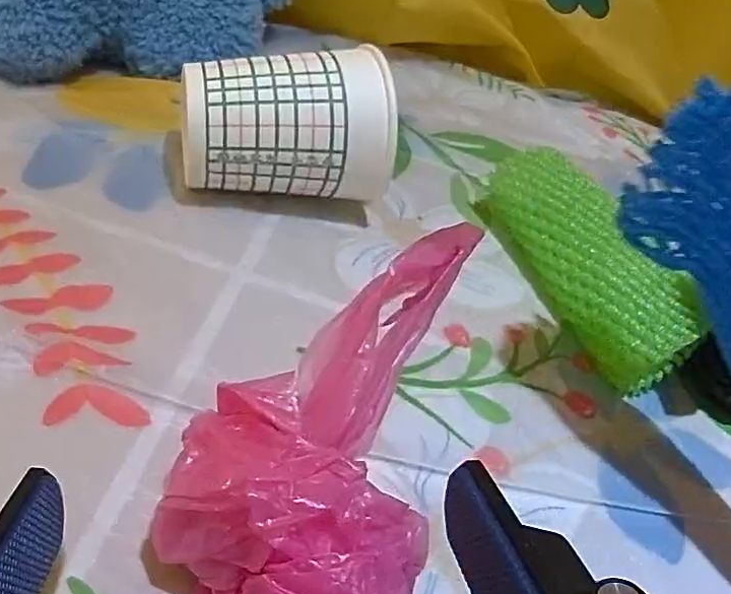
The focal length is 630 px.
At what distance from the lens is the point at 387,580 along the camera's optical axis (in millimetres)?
105

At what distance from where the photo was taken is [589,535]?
17.2 centimetres

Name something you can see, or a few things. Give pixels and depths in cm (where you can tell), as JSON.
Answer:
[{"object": "crumpled pink plastic bag", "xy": [290, 537], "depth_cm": 10.0}, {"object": "grid-printed paper cup", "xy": [287, 119], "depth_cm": 21.7}, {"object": "green foam net", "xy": [598, 272]}]

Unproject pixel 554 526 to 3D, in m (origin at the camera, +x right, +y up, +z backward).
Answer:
(0.059, -0.067, -0.171)

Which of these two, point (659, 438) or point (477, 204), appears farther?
point (477, 204)

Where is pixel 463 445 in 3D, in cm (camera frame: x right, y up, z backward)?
(3.1, -4.5, -18.5)

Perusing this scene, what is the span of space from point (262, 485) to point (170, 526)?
0.93 inches

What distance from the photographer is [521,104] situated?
0.399 metres

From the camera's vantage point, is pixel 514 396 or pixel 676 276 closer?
pixel 514 396

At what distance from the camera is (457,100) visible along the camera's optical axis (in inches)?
14.63

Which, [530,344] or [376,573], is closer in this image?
[376,573]

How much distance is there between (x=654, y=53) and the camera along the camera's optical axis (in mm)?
428

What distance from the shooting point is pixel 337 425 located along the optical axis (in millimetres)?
115

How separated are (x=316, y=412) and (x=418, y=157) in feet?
0.726

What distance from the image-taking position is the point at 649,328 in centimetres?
22.0

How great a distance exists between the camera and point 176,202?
230 millimetres

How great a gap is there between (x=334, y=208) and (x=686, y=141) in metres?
0.150

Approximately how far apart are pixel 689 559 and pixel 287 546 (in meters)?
0.154
